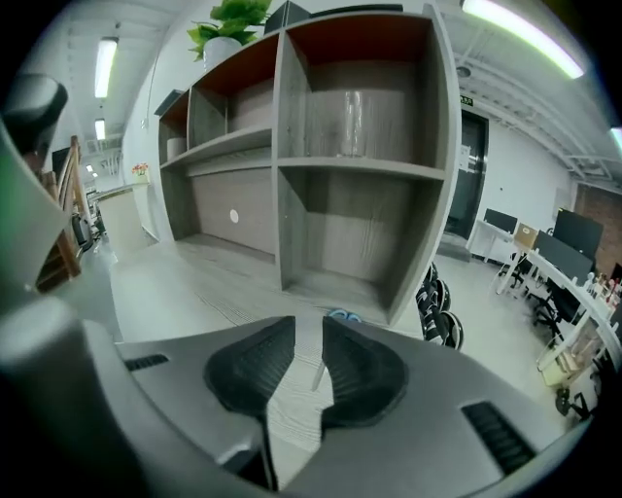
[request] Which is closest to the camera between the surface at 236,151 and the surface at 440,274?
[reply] surface at 236,151
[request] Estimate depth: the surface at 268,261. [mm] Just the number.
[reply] 445
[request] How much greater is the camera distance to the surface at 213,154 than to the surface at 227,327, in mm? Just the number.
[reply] 126
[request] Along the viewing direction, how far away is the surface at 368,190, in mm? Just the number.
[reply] 291
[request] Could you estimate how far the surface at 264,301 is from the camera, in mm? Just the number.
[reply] 299
